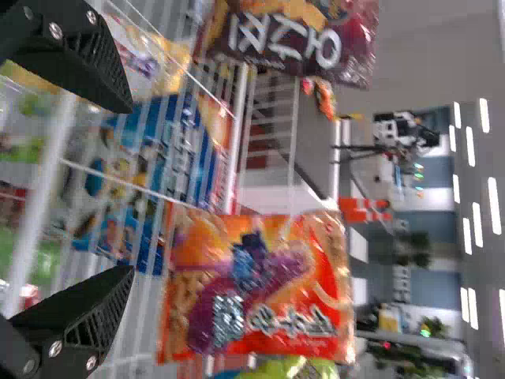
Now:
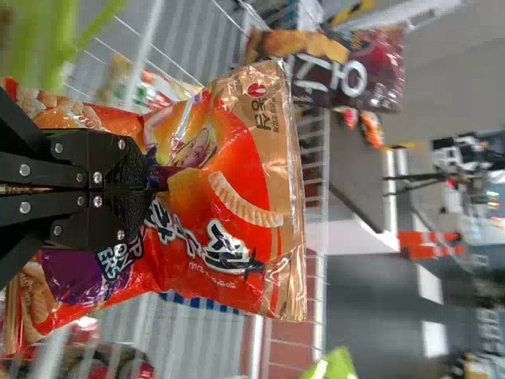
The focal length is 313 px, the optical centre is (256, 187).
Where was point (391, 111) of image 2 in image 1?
[358, 87]
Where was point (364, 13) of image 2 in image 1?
out of view
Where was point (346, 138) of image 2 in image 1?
[302, 105]
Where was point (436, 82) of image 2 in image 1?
[388, 57]
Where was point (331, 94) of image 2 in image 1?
[305, 63]
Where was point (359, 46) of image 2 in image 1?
[336, 14]
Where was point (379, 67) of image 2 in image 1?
[354, 40]
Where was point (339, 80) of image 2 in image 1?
[314, 49]
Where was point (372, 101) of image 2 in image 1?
[343, 75]
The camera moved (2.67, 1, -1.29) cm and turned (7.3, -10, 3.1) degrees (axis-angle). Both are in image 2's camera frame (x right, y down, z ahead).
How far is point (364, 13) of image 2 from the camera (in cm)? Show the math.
Same point in image 1: out of view, so can't triangulate
Depth ≈ 187.4 cm
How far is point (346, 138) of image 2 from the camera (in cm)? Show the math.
Same point in image 1: (302, 105)
Lens distortion: small
With the camera's turn undone = (302, 105) rotated by (-7.3, 10, -3.1) degrees = (354, 140)
Shift in x = 354 − 346 = 8 px, too small to triangulate
Depth ≈ 128.8 cm
